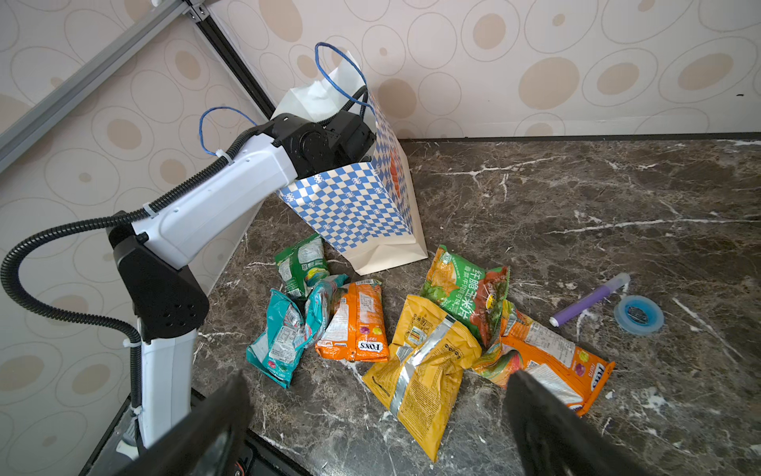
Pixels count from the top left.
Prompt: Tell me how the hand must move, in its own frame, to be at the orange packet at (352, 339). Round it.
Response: 5 centimetres to the left / 27 centimetres down / 28 centimetres forward.

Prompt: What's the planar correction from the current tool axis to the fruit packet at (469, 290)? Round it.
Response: 15 centimetres to the right / 19 centimetres down.

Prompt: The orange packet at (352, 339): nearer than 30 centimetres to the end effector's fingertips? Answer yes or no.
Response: No.

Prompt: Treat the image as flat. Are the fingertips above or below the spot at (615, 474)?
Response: Above.

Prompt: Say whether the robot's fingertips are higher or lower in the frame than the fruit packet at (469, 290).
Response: Lower.

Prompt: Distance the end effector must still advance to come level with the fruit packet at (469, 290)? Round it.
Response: ~31 centimetres.

